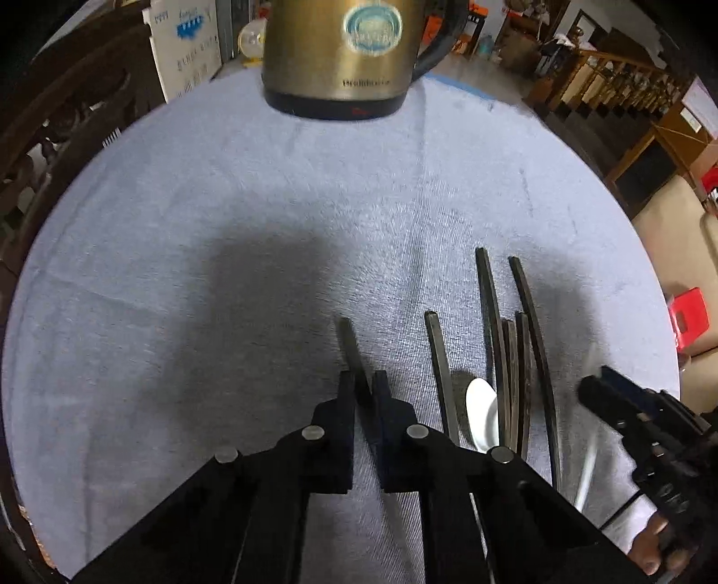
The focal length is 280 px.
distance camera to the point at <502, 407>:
14 cm
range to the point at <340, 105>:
22 cm
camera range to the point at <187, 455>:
11 cm
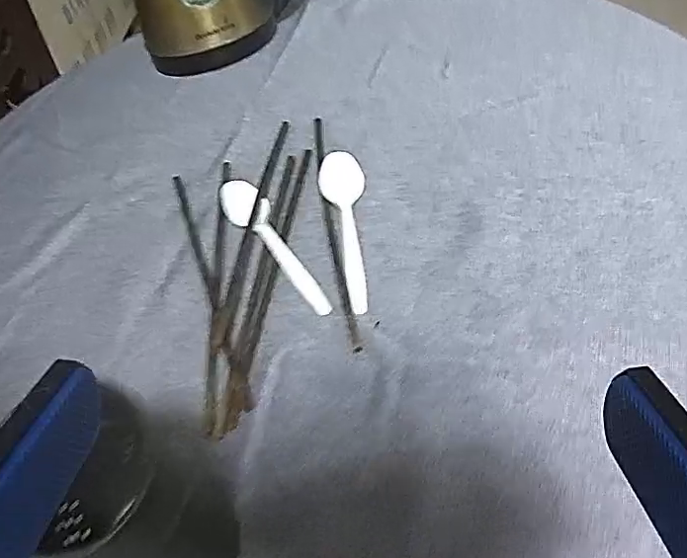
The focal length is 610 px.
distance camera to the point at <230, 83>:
63 cm
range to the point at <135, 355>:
39 cm
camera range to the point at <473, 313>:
36 cm
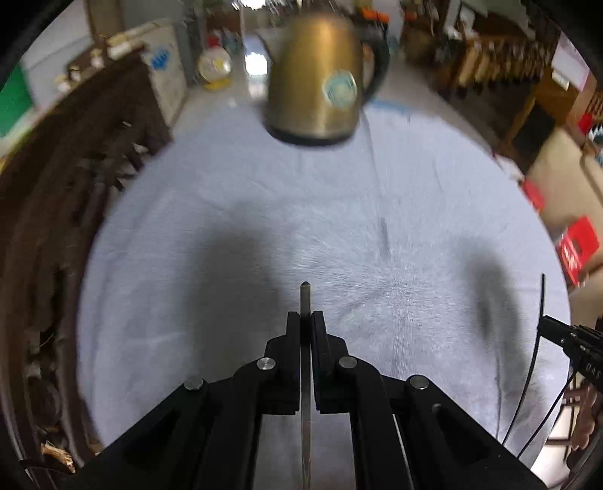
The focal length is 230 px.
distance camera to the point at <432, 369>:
20 cm
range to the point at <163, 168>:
32 cm
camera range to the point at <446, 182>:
33 cm
